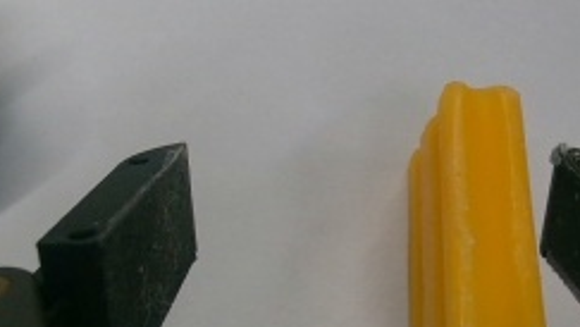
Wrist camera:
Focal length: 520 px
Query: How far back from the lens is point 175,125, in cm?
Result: About 26.1 centimetres.
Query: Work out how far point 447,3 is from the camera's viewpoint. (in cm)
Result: About 28.9 centimetres.
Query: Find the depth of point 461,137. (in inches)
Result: About 7.0 inches.
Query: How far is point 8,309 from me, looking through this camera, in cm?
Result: About 7.0 centimetres.
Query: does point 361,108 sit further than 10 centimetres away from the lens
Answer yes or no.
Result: Yes.
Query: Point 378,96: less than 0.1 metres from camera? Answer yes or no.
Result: No.
